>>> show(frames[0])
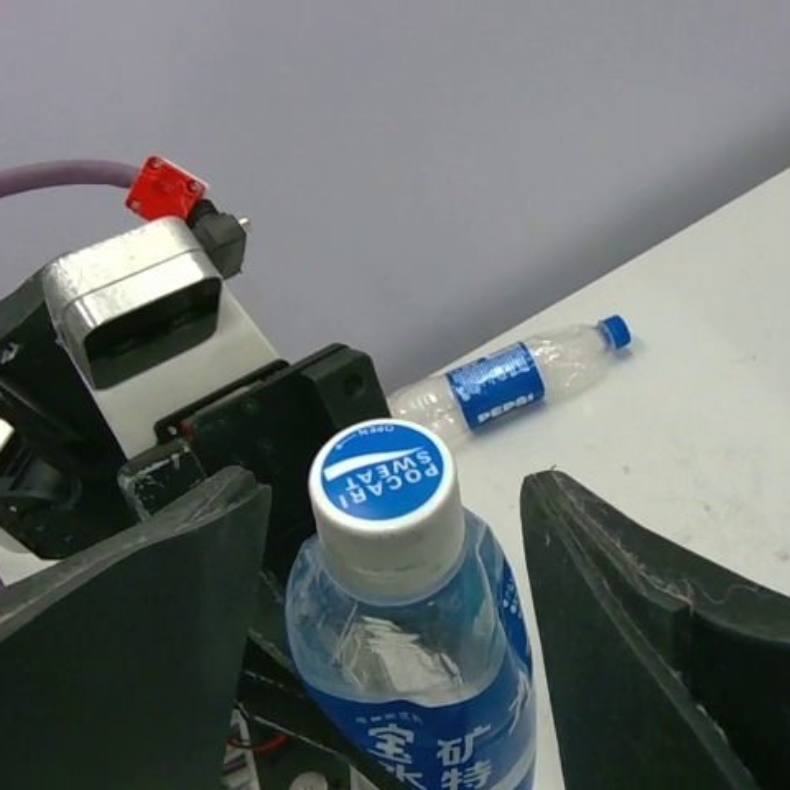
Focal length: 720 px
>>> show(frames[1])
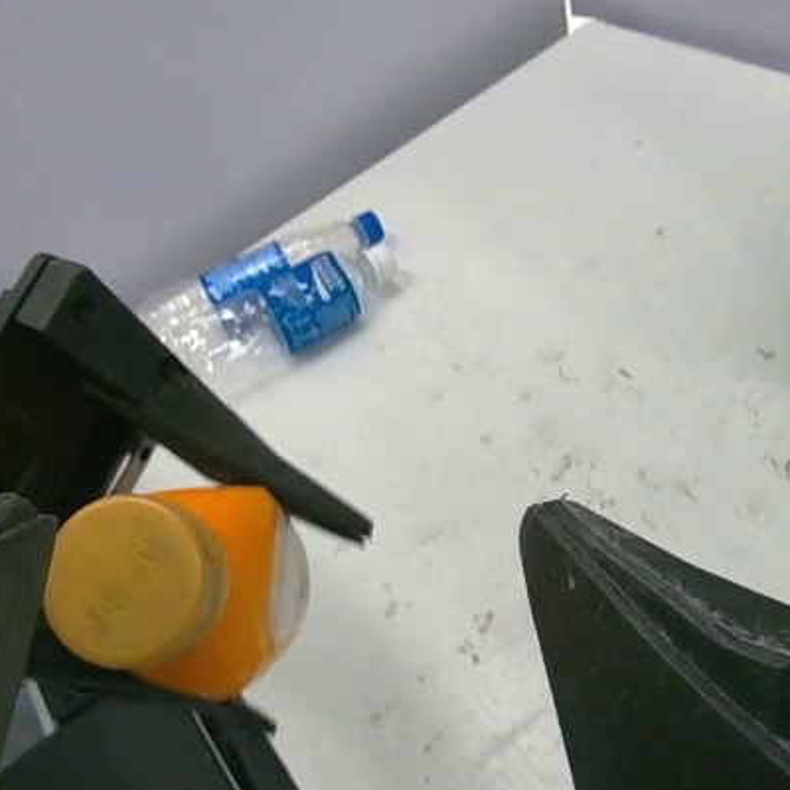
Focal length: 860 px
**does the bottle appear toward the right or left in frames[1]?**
left

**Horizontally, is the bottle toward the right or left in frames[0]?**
right

